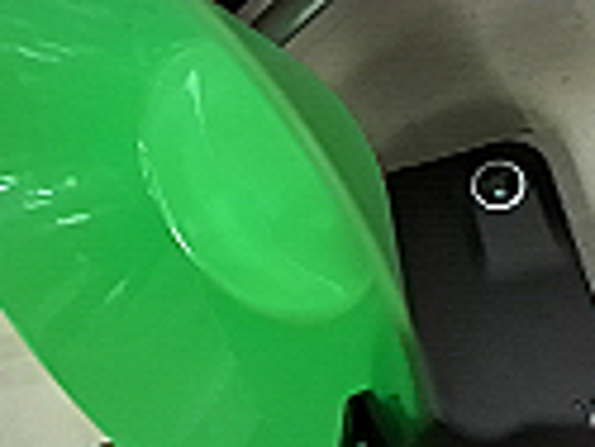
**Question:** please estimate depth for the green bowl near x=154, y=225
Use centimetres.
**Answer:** 21.9 centimetres

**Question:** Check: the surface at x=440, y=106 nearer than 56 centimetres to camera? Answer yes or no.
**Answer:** no

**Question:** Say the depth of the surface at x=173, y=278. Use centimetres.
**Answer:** 21.8 centimetres

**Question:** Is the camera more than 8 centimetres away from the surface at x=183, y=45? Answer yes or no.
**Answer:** yes

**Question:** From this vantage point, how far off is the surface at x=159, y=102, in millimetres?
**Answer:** 195 millimetres

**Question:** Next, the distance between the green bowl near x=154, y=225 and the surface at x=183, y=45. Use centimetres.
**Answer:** 8.9 centimetres

